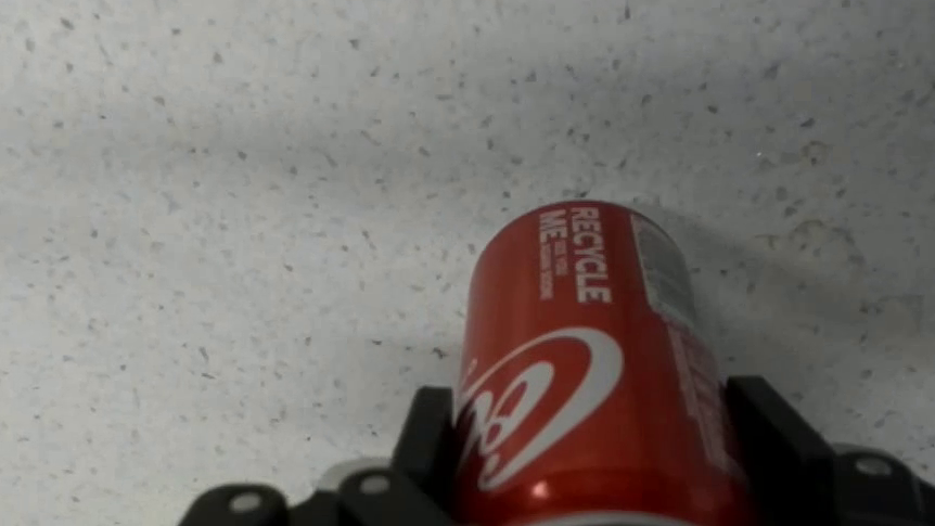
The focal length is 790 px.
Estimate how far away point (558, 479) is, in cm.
12.5
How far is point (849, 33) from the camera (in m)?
0.180
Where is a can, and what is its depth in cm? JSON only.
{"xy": [600, 479], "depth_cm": 12.4}
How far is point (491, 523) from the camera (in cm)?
12.8
